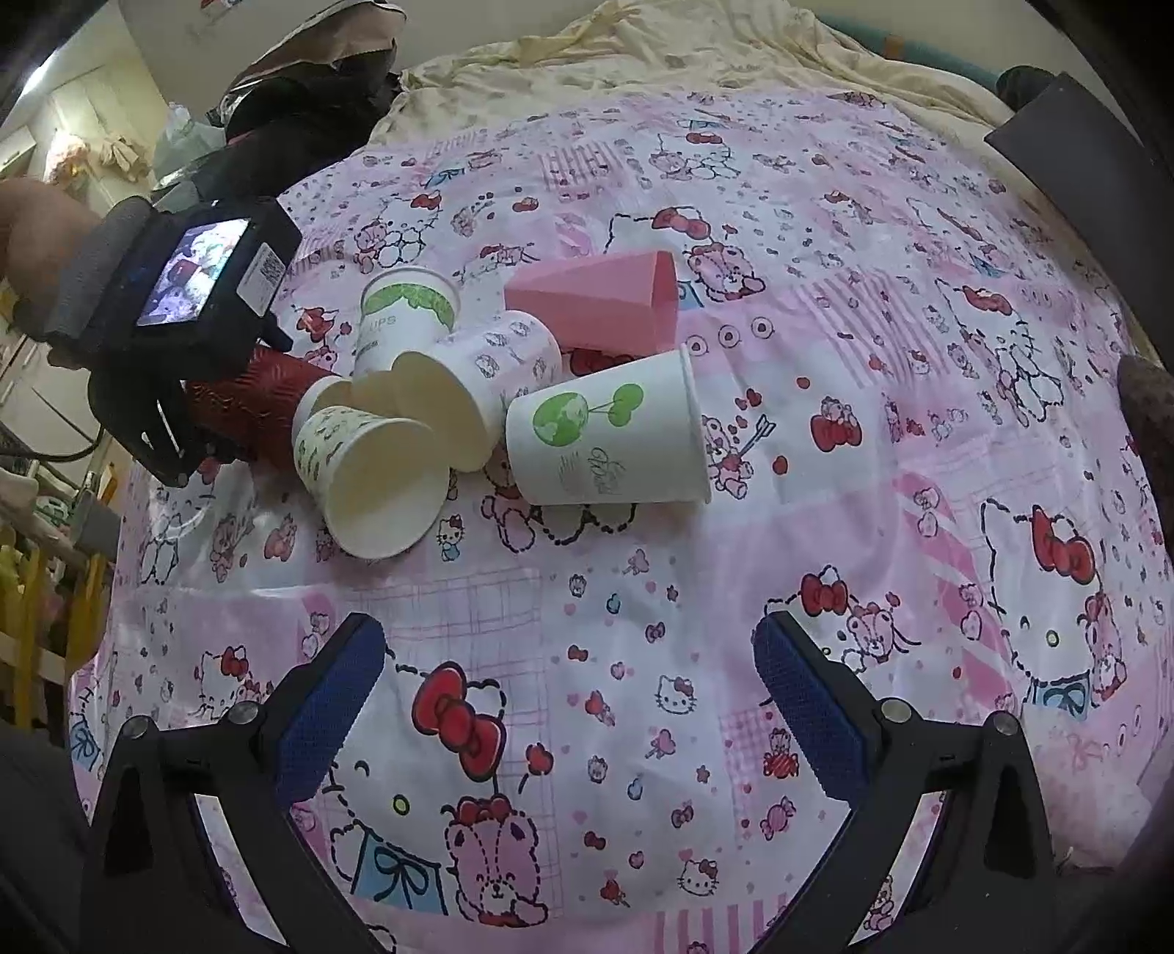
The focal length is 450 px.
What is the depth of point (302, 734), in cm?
6.6
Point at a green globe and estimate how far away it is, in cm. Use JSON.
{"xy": [560, 419], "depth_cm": 18.4}
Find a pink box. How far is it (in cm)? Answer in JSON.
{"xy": [605, 303], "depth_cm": 22.5}
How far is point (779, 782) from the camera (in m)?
0.137
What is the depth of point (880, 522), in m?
0.180
